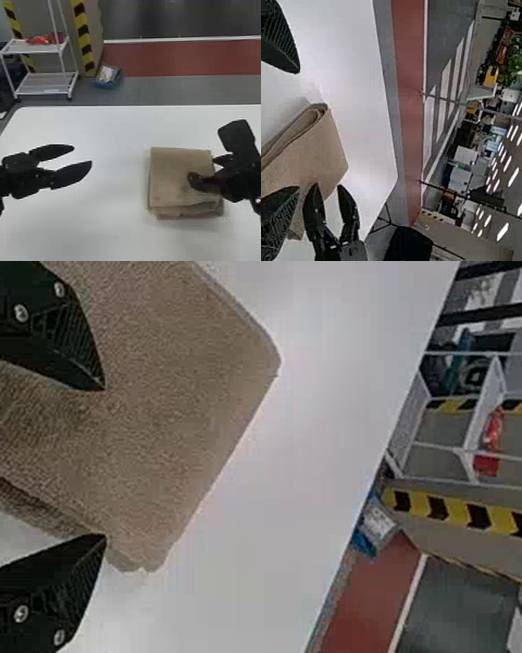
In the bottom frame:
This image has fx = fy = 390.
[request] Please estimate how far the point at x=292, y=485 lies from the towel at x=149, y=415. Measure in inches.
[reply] 7.5 in
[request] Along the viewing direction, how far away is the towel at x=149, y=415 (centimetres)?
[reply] 22.1 cm
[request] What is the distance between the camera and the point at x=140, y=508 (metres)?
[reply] 0.215 m
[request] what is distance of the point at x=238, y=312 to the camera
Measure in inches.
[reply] 10.3 in
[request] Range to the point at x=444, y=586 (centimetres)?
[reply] 317.9 cm
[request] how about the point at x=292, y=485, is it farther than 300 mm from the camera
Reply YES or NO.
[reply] YES
